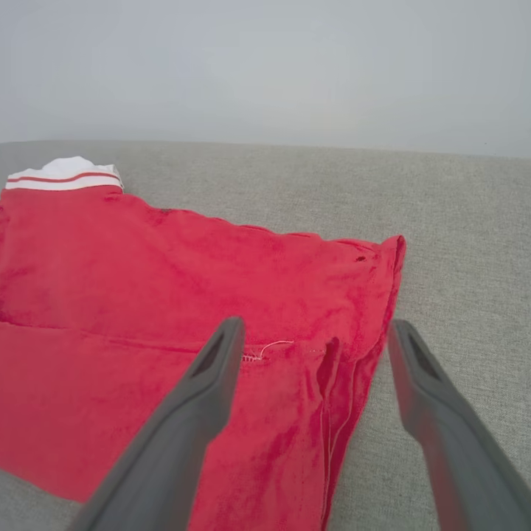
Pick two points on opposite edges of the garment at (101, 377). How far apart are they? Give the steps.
Real size ≈ 22.4 cm
Endpoints: (72, 499), (145, 202)
Size in the image = sqrt((145 - 72)^2 + (499 - 202)^2) = 306 px
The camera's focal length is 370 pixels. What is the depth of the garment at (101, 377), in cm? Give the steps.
Depth = focal length * real size / size in the image = 370 * 22.4 / 306 = 27.1 cm
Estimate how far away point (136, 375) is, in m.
0.226
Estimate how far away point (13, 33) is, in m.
0.565
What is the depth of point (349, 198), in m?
0.334
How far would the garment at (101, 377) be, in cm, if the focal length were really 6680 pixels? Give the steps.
Depth = focal length * real size / size in the image = 6680 * 22.4 / 306 = 489.0 cm
